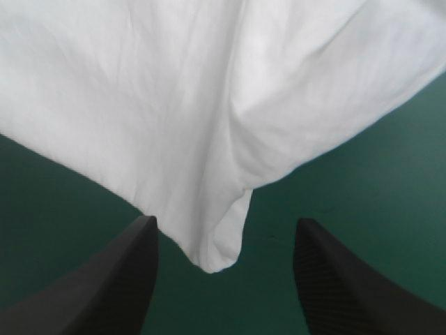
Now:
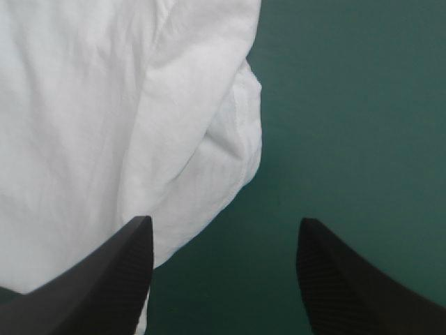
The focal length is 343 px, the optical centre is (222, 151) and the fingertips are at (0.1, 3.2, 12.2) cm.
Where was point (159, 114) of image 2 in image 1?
out of view
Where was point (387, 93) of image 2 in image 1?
out of view
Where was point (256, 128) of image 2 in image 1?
out of view
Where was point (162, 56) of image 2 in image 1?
out of view
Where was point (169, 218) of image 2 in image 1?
[306, 113]
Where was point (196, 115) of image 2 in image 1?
out of view
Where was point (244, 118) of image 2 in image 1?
out of view
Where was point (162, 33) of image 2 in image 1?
out of view
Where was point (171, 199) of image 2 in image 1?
[313, 82]
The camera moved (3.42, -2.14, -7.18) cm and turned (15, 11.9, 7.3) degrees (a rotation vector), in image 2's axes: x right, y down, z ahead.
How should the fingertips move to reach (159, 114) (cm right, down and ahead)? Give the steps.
Same point in image 1: out of view, so can't triangulate
Depth ≈ 20.1 cm
Right of the camera = (x − centre x) × depth ÷ focal length = (159 − 222) × 20.1 ÷ 343 = -3.7 cm
Down from the camera = (y − centre y) × depth ÷ focal length = (114 − 151) × 20.1 ÷ 343 = -2.2 cm
Offset = (right, down, depth) − fingertips = (-3.7, -2.2, 20.1) − (0.1, 3.2, 12.2) = (-3.8, -5.4, 7.9) cm
Between the fingers? no
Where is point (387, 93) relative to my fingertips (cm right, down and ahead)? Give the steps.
Same point in image 1: out of view, so can't triangulate
Depth ≈ 22.0 cm
Right of the camera ≈ 10.4 cm
Down from the camera ≈ -3.6 cm
Offset = (right, down, depth) − fingertips = (10.4, -3.6, 22.0) − (0.1, 3.2, 12.2) = (10.3, -6.8, 9.8) cm
Between the fingers? no
